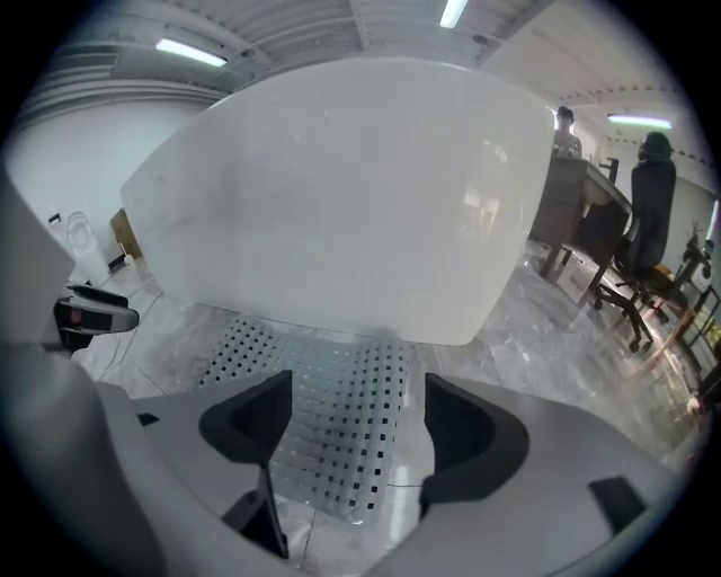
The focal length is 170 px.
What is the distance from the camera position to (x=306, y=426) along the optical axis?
0.273 m

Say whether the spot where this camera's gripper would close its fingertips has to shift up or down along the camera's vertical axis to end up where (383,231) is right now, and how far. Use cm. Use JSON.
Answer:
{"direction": "up", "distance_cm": 15.5}

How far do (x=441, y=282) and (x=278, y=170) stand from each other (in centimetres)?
36.3

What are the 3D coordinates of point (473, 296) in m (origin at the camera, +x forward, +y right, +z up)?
(0.335, 0.253, -0.012)

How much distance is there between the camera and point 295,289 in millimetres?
391

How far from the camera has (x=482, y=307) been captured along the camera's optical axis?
348mm

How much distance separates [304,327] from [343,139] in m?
0.438

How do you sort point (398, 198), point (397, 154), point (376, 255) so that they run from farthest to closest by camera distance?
1. point (376, 255)
2. point (398, 198)
3. point (397, 154)

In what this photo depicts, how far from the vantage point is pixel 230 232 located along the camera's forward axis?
1.075 feet

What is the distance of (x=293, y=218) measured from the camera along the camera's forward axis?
0.949ft

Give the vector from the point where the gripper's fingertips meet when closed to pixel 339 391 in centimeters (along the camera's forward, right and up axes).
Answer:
(22.1, -3.3, -15.7)

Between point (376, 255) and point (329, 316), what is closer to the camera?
point (376, 255)

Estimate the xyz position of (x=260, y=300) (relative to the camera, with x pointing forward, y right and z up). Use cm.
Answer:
(43.9, -27.3, -2.5)

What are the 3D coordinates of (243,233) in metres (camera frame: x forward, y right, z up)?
(0.324, -0.252, 0.127)

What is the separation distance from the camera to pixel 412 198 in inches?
9.45

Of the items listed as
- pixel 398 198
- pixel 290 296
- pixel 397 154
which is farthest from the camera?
pixel 290 296

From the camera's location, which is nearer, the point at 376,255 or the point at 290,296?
the point at 376,255

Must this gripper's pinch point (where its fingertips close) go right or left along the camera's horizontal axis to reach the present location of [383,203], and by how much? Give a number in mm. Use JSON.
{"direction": "right", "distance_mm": 47}

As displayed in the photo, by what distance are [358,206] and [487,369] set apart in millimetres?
491

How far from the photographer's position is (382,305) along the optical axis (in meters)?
0.378

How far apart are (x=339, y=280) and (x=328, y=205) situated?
0.150 m

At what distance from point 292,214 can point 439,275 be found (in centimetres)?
30.2

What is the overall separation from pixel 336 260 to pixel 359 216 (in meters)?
0.099

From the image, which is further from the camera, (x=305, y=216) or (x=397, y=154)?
(x=305, y=216)

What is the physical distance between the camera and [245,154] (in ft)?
0.732

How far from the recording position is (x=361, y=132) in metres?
0.191

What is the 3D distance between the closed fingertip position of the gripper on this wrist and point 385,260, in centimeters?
24.1
